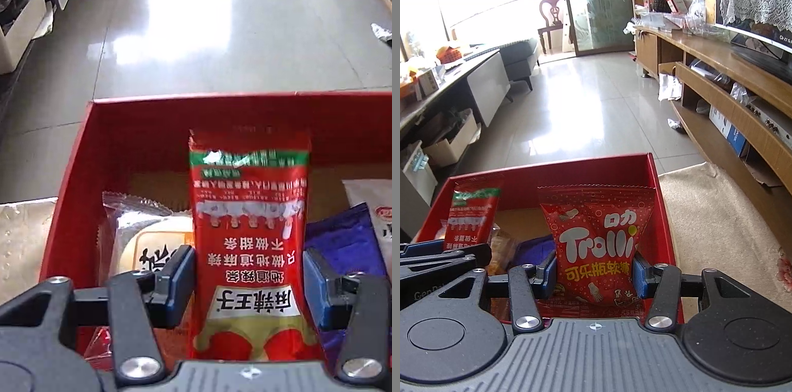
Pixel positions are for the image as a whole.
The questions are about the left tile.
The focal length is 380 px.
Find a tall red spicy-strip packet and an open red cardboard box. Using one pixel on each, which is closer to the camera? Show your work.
Tall red spicy-strip packet: at (251, 240), depth ≈ 14.4 cm
Open red cardboard box: at (277, 115), depth ≈ 24.9 cm
Comparison: 14.4 < 24.9
Closer to the camera: tall red spicy-strip packet
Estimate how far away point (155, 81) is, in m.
0.784
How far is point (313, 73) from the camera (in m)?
0.809
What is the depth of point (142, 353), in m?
0.065
